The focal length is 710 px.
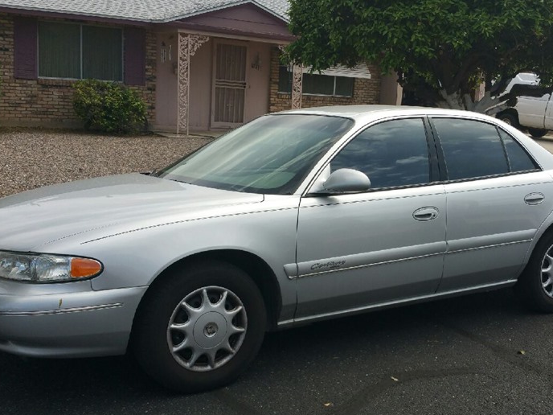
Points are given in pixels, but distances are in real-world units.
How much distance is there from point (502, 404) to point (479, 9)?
26.7 ft

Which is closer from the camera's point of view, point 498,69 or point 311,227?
point 311,227

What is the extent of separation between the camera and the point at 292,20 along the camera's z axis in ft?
41.4

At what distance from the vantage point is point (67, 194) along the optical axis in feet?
13.8

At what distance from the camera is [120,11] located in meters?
16.2

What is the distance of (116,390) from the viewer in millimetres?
3729

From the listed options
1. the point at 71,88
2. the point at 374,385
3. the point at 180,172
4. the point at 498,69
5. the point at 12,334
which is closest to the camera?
the point at 12,334

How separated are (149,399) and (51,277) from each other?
2.76 ft

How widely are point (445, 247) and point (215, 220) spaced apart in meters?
1.67

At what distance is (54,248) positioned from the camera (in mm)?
3345

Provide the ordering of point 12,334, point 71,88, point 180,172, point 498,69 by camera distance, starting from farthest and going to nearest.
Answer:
point 71,88
point 498,69
point 180,172
point 12,334

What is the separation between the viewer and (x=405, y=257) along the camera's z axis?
4392mm

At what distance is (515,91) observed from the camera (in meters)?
12.3

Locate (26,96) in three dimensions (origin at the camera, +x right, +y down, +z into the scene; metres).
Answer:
(-5.57, -2.47, 15.66)

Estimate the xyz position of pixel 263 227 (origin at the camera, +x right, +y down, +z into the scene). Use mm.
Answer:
(-73, 108, 3852)

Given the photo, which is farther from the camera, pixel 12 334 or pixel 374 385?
pixel 374 385

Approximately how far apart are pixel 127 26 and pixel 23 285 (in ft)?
47.0

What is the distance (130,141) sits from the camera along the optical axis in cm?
1429

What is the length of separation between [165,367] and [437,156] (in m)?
2.35

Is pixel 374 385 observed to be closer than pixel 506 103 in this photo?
Yes

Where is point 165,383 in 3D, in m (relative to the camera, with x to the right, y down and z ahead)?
(-0.57, 0.90, 3.60)

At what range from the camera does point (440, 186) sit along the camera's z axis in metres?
4.66

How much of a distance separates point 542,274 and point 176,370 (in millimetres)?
3008
